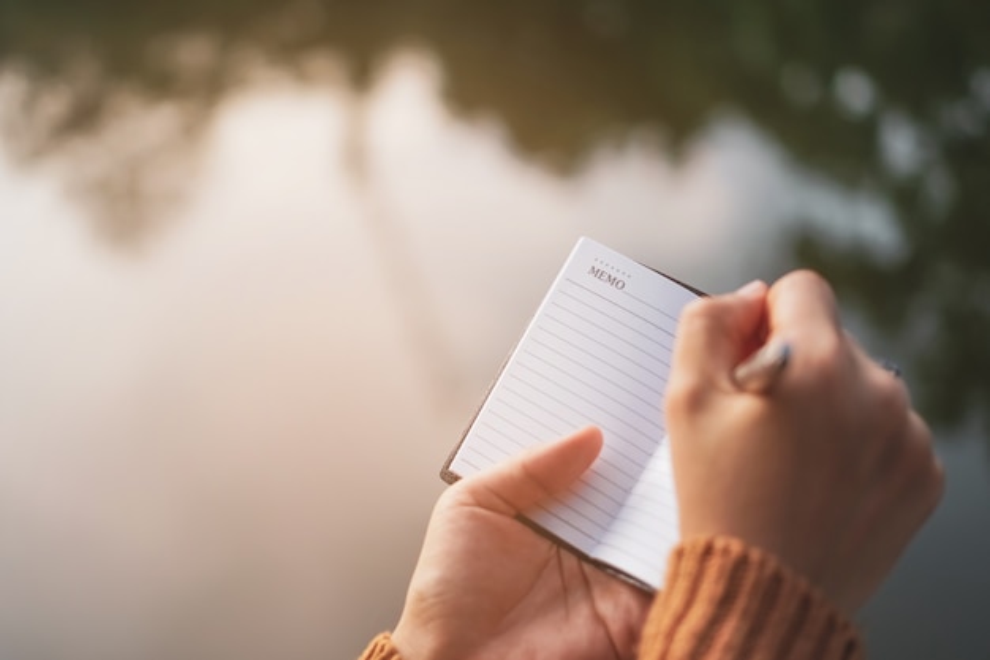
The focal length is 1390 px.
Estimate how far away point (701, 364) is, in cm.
42.8
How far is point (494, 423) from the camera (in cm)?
49.3
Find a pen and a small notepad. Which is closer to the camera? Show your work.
Pen: pixel (775, 364), depth: about 41.2 cm
Small notepad: pixel (600, 390), depth: about 49.4 cm
Compare the depths: 41.2 < 49.4
Closer to the camera: pen
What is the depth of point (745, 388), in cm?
42.1
